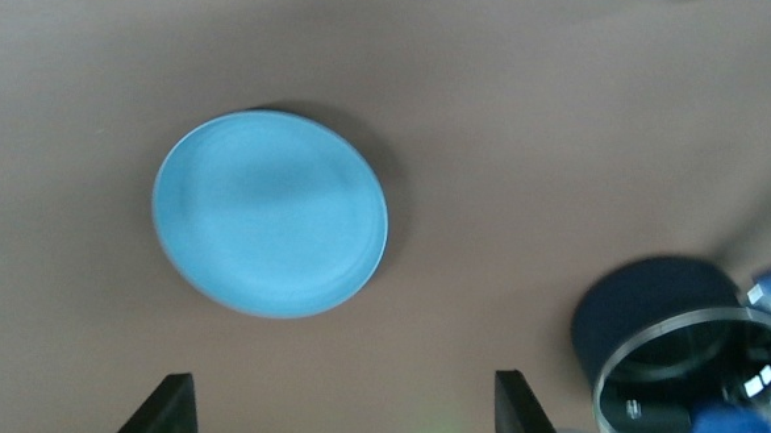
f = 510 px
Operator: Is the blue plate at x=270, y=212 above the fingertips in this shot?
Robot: Yes.
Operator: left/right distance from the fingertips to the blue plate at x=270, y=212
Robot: Left 8.4 centimetres.
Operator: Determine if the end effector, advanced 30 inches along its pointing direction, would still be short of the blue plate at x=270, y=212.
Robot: No.
